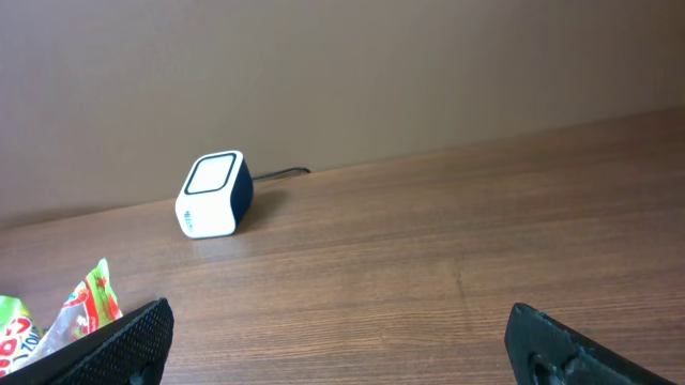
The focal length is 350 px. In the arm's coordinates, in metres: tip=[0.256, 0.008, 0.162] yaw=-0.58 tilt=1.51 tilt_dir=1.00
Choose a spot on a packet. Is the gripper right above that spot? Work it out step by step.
Packet: pixel (89, 311)
Spot straight below the gripper: below the picture
Offset right in the picture: about -0.287 m
Offset up in the picture: about 0.179 m
Picture right, in the arm's axes = (cos(yaw), sin(yaw)) = (cos(-0.58), sin(-0.58)) = (0.836, -0.548)
Picture up, in the arm's axes = (-sin(yaw), cos(yaw)) = (0.548, 0.836)
Move = offset right * picture right + offset up * picture up = -0.287 * (0.836, -0.548) + 0.179 * (0.548, 0.836) = (-0.142, 0.307) m
Goal = tip + move = (0.256, 0.008) + (-0.142, 0.307) = (0.114, 0.315) m
Distance to move = sqrt((-0.142)^2 + 0.307^2) = 0.338 m
Lined up (within 0.02 m)? 0.338 >= 0.02, so no
